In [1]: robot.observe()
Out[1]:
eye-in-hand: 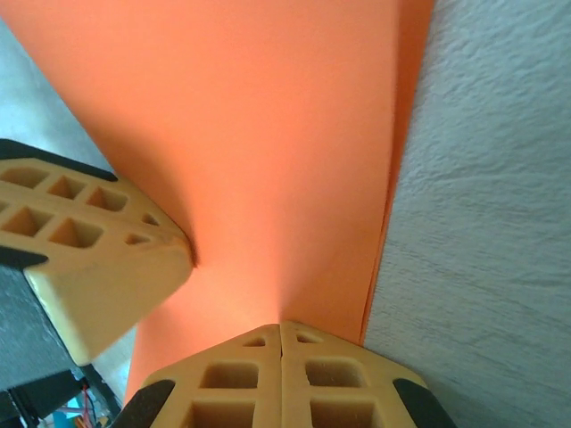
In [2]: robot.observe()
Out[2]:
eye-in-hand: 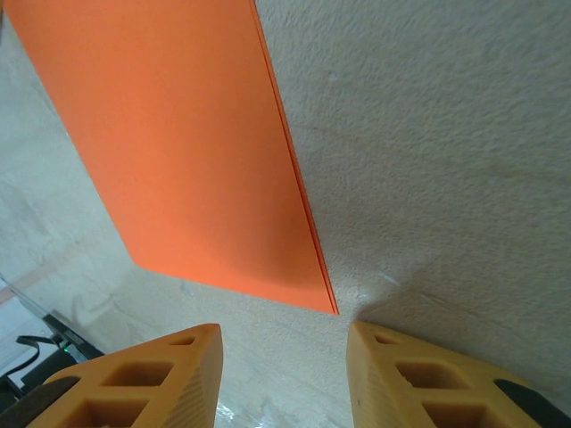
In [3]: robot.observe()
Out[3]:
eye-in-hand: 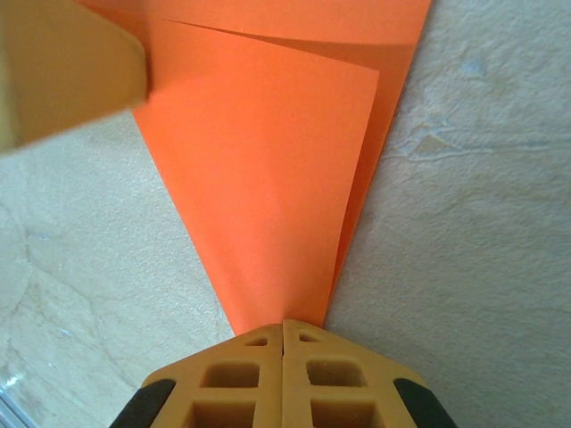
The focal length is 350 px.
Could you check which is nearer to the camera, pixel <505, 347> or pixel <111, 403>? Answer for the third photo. The closer one is pixel <505, 347>.
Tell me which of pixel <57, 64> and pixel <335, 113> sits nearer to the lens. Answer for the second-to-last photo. The nearer one is pixel <335, 113>.
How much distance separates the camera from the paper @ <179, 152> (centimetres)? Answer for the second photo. About 9.7 centimeters from the camera.
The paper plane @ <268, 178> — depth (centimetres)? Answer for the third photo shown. It's about 8.2 centimeters away.
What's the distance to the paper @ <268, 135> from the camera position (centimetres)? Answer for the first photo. Depth: 6.7 centimeters.
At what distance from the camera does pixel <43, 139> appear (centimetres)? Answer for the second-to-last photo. About 15.1 centimeters from the camera.
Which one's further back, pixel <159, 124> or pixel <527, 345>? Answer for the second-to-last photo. Pixel <159, 124> is further away.
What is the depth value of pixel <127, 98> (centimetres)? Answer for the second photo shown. Looks like 9.7 centimeters.
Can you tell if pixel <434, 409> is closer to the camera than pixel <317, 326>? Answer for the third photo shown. yes
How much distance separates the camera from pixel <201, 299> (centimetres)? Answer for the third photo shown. Depth: 10.8 centimeters.
